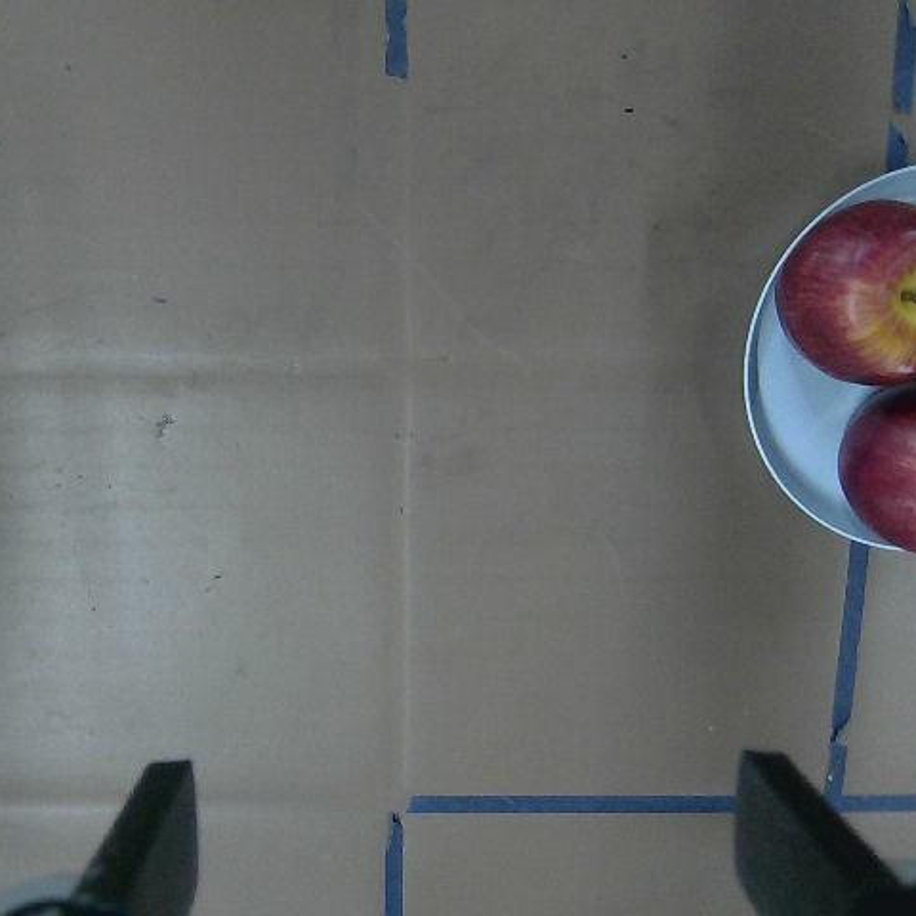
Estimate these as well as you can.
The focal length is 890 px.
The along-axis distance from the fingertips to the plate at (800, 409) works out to 27.4 cm.
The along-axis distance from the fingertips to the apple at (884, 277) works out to 20.8 cm.
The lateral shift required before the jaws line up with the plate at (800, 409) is 18.0 cm right.
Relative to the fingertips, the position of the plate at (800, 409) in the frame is higher.
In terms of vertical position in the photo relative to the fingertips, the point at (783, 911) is further down.
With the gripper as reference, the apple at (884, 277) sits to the right.
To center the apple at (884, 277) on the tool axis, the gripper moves 18.2 cm right and 11.0 cm up.
